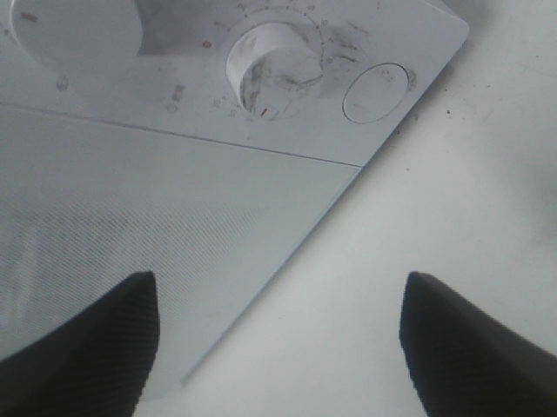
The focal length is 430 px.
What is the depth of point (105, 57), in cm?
14.1
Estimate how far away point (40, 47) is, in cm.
13.1
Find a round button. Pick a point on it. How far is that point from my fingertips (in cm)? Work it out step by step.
Where the fingertips would meet: pixel (278, 304), depth: about 12.0 cm
Round button: pixel (376, 91), depth: about 21.6 cm
Forward = object depth - fingertip depth = 21.6 - 12.0 = 9.6 cm
Right of the fingertips: about 4.8 cm
Down from the fingertips: about -8.1 cm
Total distance = sqrt(forward^2 + right^2 + down^2) = sqrt(9.6^2 + 4.8^2 + (-8.1)^2) = 13.4 cm
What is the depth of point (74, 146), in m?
0.182
